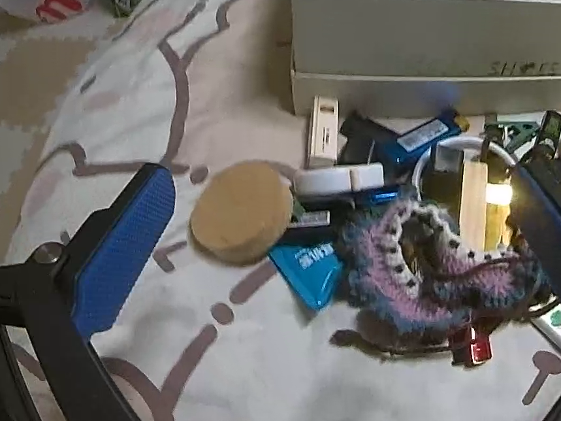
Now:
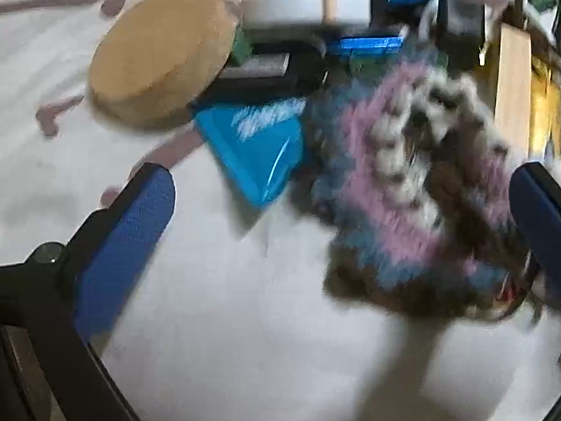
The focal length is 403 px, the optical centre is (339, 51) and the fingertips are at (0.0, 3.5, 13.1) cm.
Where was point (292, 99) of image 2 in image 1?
[333, 238]
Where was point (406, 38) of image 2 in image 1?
[402, 185]
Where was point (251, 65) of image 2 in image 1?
[305, 219]
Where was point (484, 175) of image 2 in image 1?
[444, 261]
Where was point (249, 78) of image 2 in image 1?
[304, 228]
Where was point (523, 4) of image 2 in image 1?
[490, 147]
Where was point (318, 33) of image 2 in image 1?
[348, 195]
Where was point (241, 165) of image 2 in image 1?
[303, 284]
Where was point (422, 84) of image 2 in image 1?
[405, 212]
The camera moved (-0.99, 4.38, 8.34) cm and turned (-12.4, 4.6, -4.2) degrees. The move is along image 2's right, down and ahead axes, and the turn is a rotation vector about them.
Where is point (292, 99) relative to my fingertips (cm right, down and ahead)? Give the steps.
Same point in image 1: (333, 238)
Lens distortion: too large to triangulate
Estimated depth ≈ 16.0 cm
Right of the camera = (x - centre x) · depth / focal length = (292 - 339) · 16.0 / 403 = -1.9 cm
Down from the camera = (y - centre y) · depth / focal length = (99 - 51) · 16.0 / 403 = 1.9 cm
Offset = (right, down, depth) - fingertips = (-1.9, 1.9, 16.0) - (0.0, 3.5, 13.1) = (-1.9, -1.6, 2.9) cm
Is that point where the fingertips would close? no
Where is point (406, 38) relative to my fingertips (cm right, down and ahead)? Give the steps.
Same point in image 1: (402, 185)
Lens distortion: too large to triangulate
Estimated depth ≈ 18.7 cm
Right of the camera = (x - centre x) · depth / focal length = (406 - 339) · 18.7 / 403 = 3.1 cm
Down from the camera = (y - centre y) · depth / focal length = (38 - 51) · 18.7 / 403 = -0.6 cm
Offset = (right, down, depth) - fingertips = (3.1, -0.6, 18.7) - (0.0, 3.5, 13.1) = (3.1, -4.1, 5.6) cm
Is that point where the fingertips would close? no
